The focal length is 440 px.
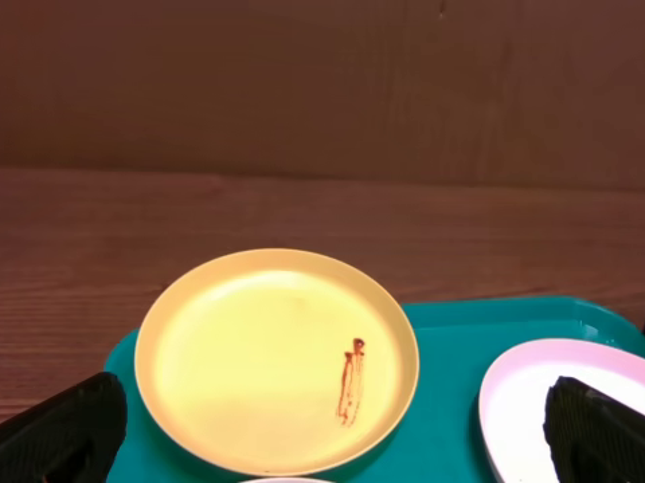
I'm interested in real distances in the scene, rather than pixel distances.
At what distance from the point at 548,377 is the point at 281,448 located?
200mm

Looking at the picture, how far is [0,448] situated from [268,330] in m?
0.27

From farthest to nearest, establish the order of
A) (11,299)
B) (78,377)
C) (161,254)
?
(161,254)
(11,299)
(78,377)

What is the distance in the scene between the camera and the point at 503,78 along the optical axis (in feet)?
1.82

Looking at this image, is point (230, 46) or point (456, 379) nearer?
point (456, 379)

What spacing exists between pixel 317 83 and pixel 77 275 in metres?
0.34

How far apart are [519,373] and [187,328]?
241mm

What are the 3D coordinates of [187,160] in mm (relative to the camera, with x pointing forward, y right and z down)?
(582, -178, -107)

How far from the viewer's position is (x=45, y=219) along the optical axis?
46.0 centimetres

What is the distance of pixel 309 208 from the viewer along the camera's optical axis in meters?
0.52

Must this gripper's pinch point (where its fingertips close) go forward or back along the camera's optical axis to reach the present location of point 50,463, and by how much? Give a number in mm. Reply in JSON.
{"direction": "back", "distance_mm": 22}

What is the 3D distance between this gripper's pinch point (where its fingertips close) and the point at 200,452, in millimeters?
174

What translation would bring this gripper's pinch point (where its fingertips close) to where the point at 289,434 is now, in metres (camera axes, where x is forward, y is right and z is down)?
(0.163, -0.022, 0.080)

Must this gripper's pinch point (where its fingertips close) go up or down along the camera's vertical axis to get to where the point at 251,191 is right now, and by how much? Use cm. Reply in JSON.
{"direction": "up", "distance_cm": 9.8}

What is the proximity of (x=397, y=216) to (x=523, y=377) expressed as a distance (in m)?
0.26

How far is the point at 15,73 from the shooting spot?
0.51 metres

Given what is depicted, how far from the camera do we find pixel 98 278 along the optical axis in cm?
38.4

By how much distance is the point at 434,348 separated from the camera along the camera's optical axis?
337 mm

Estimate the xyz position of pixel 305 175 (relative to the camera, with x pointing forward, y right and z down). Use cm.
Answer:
(60.5, -2.3, -9.2)

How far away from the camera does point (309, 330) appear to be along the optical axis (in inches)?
12.92

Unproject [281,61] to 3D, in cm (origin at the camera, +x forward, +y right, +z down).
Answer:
(52.1, -4.8, -21.5)

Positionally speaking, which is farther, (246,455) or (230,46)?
(230,46)

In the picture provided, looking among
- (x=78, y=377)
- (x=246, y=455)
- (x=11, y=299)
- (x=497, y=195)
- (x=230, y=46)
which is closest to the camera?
(x=246, y=455)

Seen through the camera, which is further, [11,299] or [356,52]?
[356,52]

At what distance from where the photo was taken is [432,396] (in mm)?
296

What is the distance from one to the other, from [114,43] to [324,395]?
0.46 m

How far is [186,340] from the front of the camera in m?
0.31
